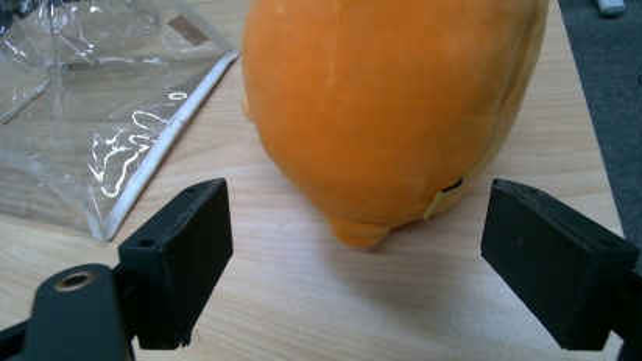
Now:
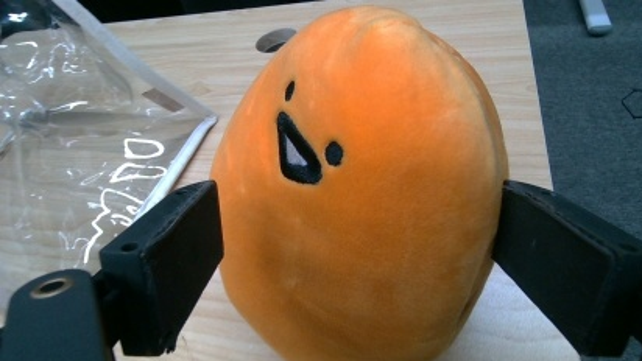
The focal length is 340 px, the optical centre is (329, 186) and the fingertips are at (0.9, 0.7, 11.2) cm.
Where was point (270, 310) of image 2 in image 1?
[308, 128]
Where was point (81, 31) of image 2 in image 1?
out of view
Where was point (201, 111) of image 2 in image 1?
[224, 45]
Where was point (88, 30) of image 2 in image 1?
out of view
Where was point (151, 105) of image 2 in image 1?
[176, 36]
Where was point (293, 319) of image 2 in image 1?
[333, 126]
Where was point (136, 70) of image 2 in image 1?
[167, 2]
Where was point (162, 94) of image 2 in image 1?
[187, 21]
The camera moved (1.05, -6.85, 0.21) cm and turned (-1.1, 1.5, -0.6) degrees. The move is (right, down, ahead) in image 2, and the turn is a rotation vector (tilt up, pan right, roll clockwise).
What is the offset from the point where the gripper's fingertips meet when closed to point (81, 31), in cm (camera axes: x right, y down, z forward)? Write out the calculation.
In image 1: out of view, so can't triangulate
Estimated depth ≈ 24.6 cm
Right of the camera ≈ -18.2 cm
Down from the camera ≈ -11.3 cm
From the fingertips = (right, down, depth) - fingertips = (-18.2, -11.3, 24.6) - (0.9, 0.7, 11.2) = (-19.1, -12.0, 13.4) cm
Between the fingers? no
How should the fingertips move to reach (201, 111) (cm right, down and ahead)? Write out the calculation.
In image 1: (224, 45)
Lens distortion: small
With the camera's turn undone = (224, 45) rotated by (1.1, -1.5, 0.6) degrees = (215, 35)
Parallax in y = 35 - 111 = -76 px
Pixels from centre = 35 - 186 = -151 px
Depth = (focal length × move down - pixels from centre × move ahead) / parallax = (340 × (-6.85) - (-151) × 0.21) / (-76) = (-2329 - (-31.71)) / (-76) = -2297.29 / (-76) = 30.2 cm
Right of the camera = (x - centre x) × depth / focal length = (201 - 329) × 30.2 / 340 = -11.4 cm
Down from the camera = (y - centre y) × depth / focal length = (111 - 186) × 30.2 / 340 = -6.7 cm
From the fingertips = (right, down, depth) - fingertips = (-11.4, -6.7, 30.2) - (0.9, 0.7, 11.2) = (-12.3, -7.4, 19.0) cm
Between the fingers? no
